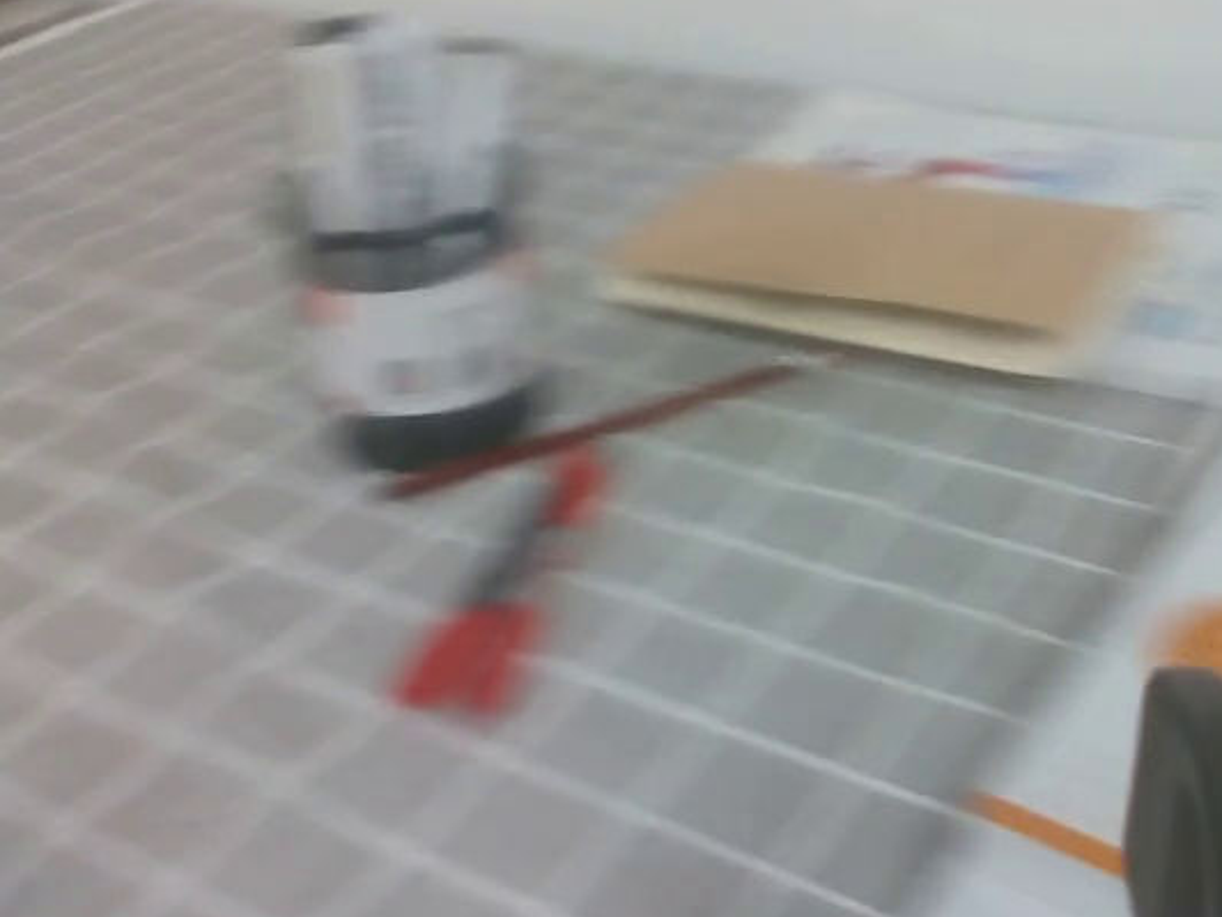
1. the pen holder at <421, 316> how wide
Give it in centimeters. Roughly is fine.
Approximately 8 centimeters.
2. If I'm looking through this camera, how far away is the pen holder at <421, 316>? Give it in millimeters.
Approximately 494 millimeters.
